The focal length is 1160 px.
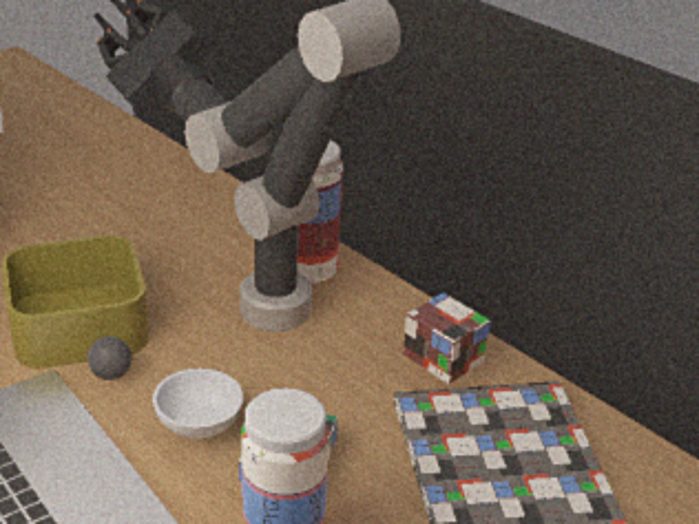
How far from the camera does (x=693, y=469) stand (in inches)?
40.99

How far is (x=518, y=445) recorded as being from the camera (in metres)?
1.042

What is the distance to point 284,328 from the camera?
1.171 meters

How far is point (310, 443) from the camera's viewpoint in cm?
85.6

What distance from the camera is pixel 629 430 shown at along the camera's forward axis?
108.0cm

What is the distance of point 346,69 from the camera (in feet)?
3.069

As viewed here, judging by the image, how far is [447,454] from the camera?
40.44 inches

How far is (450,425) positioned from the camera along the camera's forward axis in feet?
3.474
